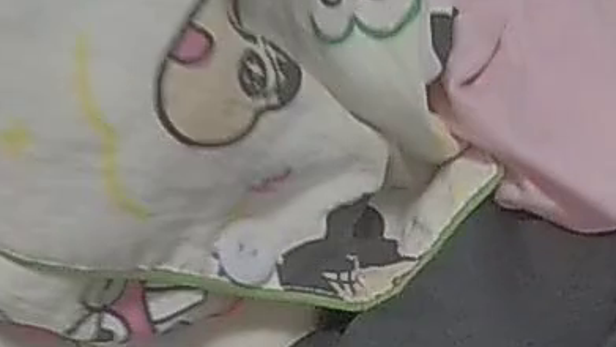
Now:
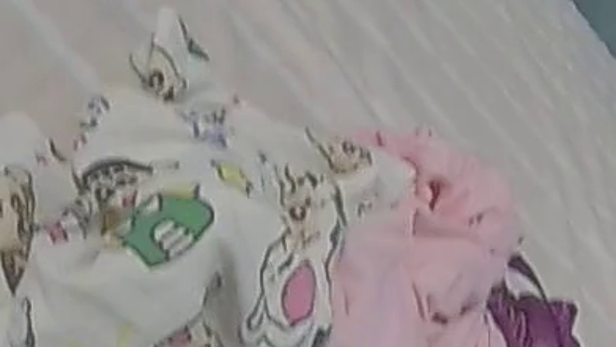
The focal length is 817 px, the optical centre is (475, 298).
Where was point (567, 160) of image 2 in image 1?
out of view
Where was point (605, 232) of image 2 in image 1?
out of view
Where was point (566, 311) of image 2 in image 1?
out of view
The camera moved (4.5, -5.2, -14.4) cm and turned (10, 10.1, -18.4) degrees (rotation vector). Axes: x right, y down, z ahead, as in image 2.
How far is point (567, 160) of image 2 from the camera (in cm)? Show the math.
In image 1: out of view, so can't triangulate
Depth ≈ 89.8 cm
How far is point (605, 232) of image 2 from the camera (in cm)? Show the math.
In image 1: out of view, so can't triangulate
Depth ≈ 88.5 cm
